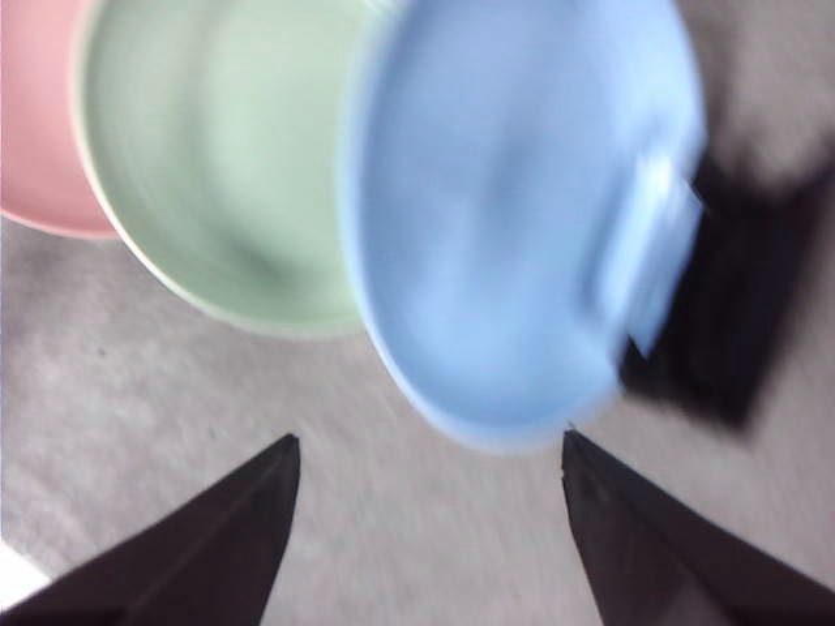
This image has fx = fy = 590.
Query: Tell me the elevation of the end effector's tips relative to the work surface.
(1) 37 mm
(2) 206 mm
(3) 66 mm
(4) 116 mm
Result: (2) 206 mm
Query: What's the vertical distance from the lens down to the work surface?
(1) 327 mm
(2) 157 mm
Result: (1) 327 mm
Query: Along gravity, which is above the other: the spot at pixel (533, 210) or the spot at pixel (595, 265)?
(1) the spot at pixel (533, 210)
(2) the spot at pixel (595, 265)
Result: (1) the spot at pixel (533, 210)
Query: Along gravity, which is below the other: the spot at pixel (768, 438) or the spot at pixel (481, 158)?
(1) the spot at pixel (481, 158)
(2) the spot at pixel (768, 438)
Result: (2) the spot at pixel (768, 438)
